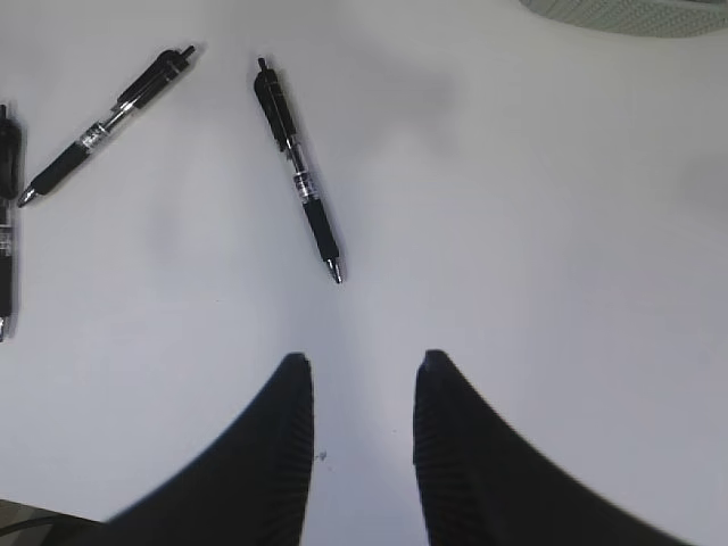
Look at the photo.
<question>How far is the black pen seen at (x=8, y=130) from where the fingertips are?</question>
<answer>33.3 centimeters</answer>
